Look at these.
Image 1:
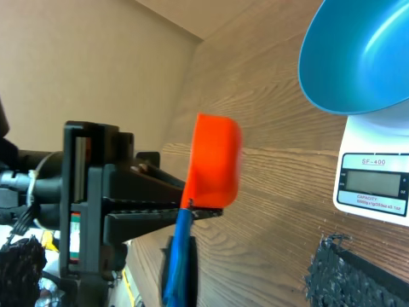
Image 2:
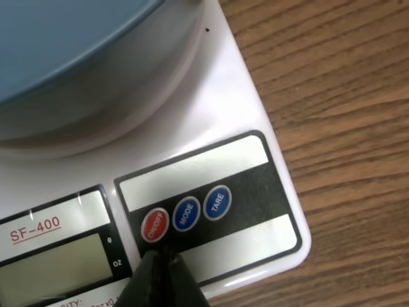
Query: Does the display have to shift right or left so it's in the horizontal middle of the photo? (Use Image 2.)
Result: right
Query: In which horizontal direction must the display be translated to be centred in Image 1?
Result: left
